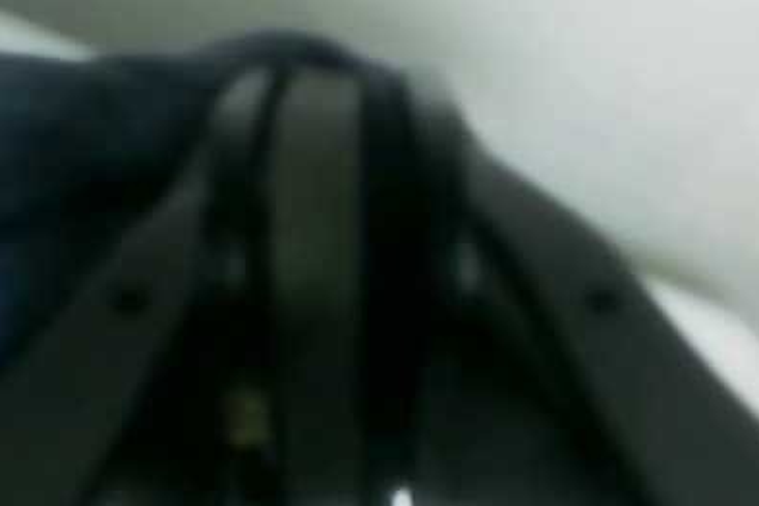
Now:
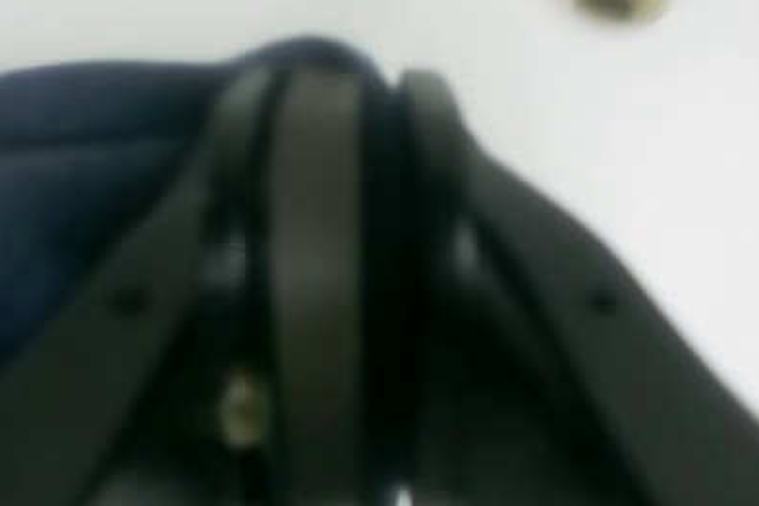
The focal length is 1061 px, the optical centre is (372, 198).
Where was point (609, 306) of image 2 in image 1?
on the gripper
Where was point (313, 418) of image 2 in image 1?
on the gripper
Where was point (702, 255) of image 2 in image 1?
out of view
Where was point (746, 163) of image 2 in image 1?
out of view
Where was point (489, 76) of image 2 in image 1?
hidden
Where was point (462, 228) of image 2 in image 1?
on the gripper
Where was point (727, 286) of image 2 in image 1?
out of view
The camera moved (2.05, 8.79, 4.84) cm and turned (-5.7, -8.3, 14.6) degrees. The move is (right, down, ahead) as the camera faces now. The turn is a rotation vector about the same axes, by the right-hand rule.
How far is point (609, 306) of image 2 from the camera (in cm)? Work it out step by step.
In image 1: it moves with the camera, so can't triangulate
Depth ≈ 8.4 cm
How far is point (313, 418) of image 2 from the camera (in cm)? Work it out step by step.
In image 1: it moves with the camera, so can't triangulate
Depth ≈ 9.8 cm
